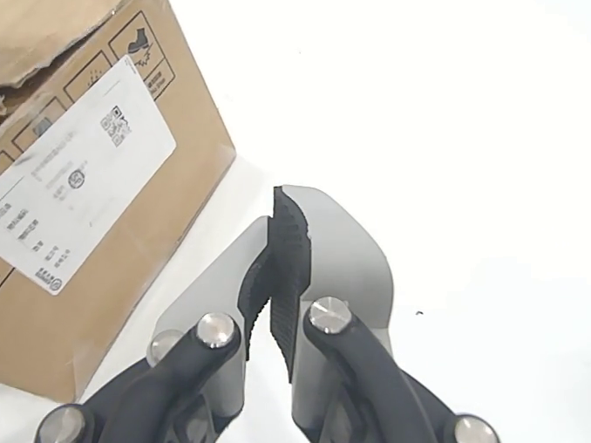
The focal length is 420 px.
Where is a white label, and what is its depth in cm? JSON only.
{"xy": [51, 207], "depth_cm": 22.6}
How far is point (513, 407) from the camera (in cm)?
21.9
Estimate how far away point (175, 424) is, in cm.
7.2
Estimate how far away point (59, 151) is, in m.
0.222
